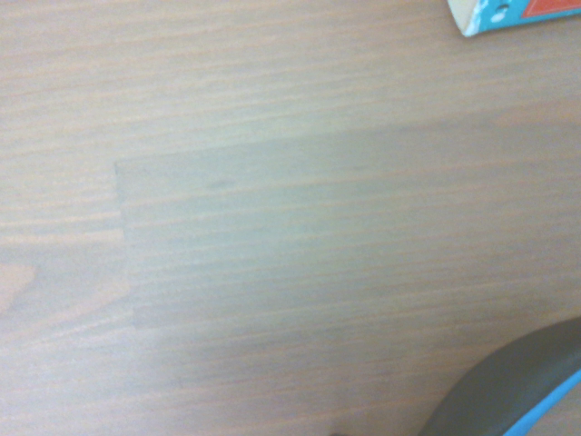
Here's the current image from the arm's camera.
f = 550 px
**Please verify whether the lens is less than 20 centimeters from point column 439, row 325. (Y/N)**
Y

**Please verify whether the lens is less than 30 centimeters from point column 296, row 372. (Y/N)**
Y

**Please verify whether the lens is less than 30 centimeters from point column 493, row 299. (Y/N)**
Y

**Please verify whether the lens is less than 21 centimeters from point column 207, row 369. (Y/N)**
Y

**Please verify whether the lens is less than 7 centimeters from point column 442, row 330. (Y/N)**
N

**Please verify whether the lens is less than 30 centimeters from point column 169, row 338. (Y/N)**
Y

